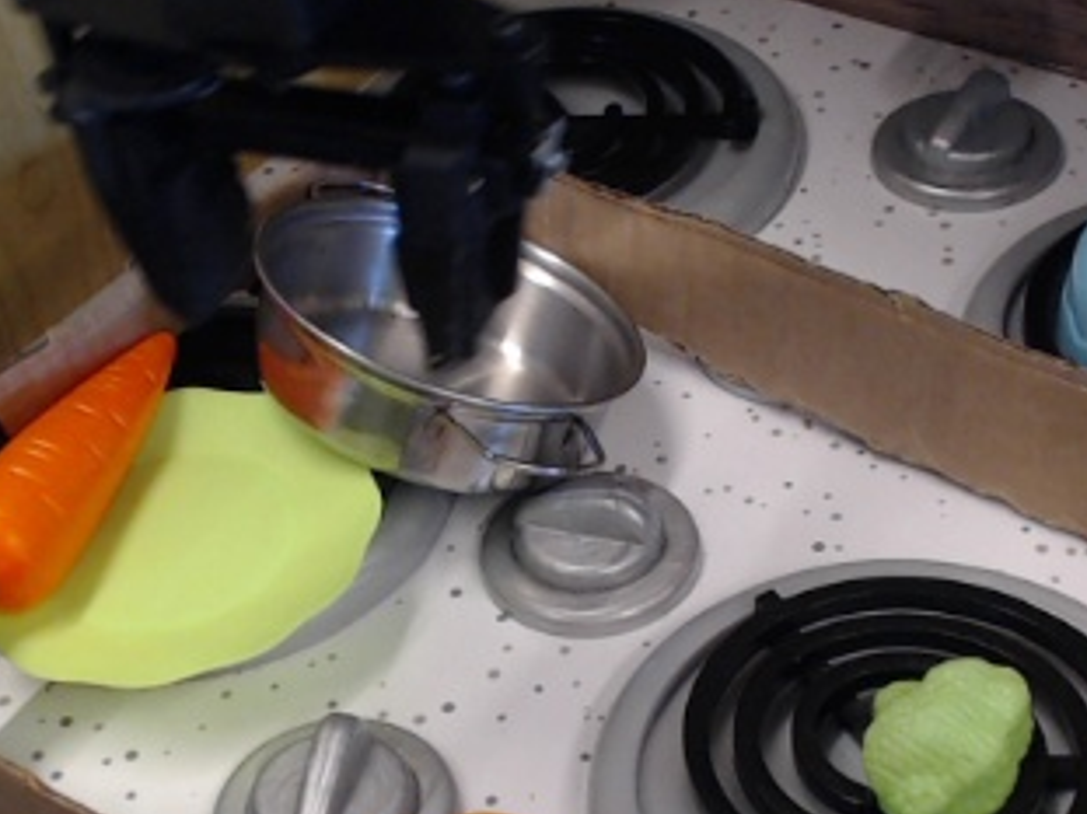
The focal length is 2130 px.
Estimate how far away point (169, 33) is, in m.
0.362
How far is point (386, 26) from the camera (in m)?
0.357
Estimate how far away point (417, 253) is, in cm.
37.4
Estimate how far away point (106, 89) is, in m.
0.379
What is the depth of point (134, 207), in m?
0.393
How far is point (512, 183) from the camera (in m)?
0.367
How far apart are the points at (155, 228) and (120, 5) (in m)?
0.043
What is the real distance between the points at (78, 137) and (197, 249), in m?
0.034
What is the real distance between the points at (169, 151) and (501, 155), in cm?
7.0
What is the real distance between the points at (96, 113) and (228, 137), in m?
0.023
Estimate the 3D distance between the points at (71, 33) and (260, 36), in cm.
5.0
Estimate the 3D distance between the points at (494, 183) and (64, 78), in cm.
8.6
